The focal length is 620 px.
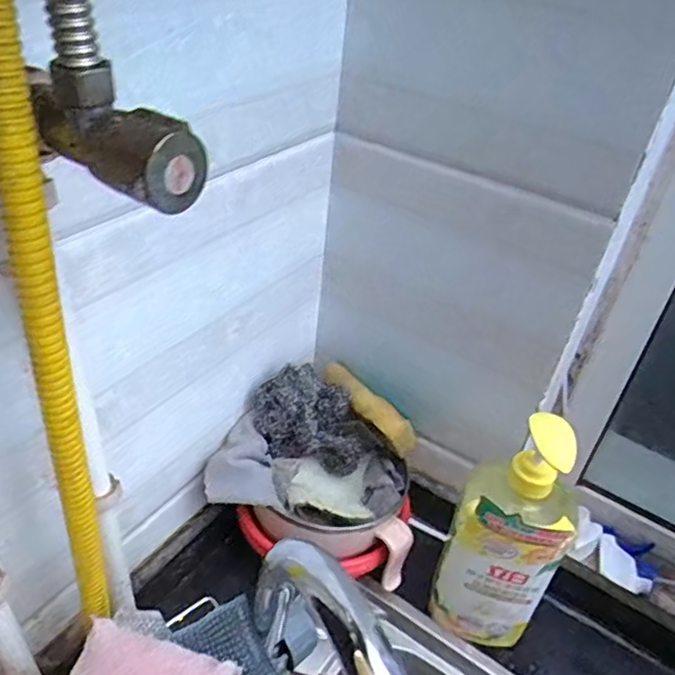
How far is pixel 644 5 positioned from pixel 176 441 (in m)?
0.474

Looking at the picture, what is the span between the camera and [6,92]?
23.3cm

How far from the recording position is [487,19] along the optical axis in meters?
0.451

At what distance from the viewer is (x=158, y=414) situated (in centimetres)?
52.0

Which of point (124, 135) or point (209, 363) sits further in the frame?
point (209, 363)

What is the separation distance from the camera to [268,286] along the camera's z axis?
567 mm

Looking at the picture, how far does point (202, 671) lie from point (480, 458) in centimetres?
35.2

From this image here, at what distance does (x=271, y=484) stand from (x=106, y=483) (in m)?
0.169

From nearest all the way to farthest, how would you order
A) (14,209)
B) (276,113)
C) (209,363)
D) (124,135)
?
(124,135)
(14,209)
(276,113)
(209,363)

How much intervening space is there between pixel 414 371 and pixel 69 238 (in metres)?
0.370

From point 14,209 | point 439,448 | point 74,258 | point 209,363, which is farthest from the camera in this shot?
point 439,448

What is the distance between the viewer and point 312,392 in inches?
23.87

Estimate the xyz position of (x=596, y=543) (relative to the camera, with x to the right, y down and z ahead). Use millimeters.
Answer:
(290, 231, 693)

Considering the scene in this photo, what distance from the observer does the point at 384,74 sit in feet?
1.663

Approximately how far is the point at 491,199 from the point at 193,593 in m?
0.492

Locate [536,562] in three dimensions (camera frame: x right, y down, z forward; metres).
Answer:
(0.163, 0.185, 0.508)

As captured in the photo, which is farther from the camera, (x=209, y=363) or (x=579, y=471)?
(x=579, y=471)

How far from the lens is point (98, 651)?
39.3 cm

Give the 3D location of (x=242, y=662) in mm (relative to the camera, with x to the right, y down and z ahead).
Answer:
(-61, 207, 395)

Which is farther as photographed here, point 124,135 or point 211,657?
point 211,657

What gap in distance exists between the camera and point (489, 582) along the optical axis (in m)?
0.541

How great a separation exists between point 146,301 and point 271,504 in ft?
0.757

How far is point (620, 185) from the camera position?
442 mm
